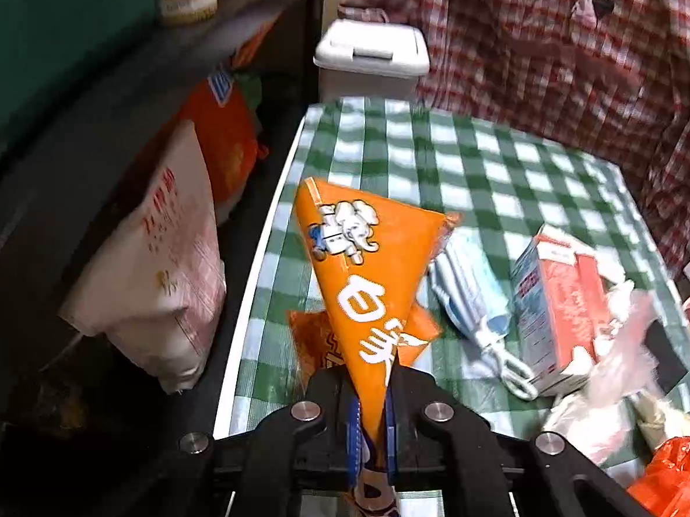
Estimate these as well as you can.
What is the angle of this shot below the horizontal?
53°
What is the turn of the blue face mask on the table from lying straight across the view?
75°
